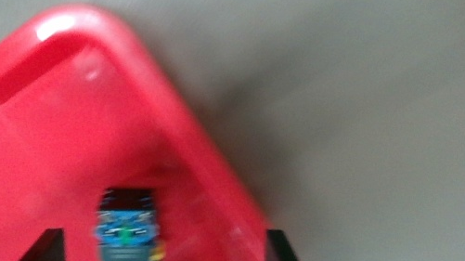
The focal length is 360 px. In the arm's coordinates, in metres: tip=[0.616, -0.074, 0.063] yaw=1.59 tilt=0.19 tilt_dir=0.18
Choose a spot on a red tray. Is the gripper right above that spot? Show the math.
Red tray: at (67, 112)
Where the gripper would land: (168, 170)
Gap right in the picture ~ -0.060 m
Gap up in the picture ~ 0.041 m
Picture right, in the arm's axes = (cos(yaw), sin(yaw)) = (cos(1.59), sin(1.59)) = (-0.019, 1.000)
Picture up, in the arm's axes = (-sin(yaw), cos(yaw)) = (-1.000, -0.019)
Move = gap right * picture right + gap up * picture up = -0.060 * (-0.019, 1.000) + 0.041 * (-1.000, -0.019) = (-0.040, -0.061) m
Target = tip + move = (0.616, -0.074) + (-0.040, -0.061) = (0.576, -0.135) m
Length of the move = sqrt((-0.040)**2 + (-0.061)**2) = 0.073 m
Lined up (within 0.02 m)? 0.073 >= 0.02, so no
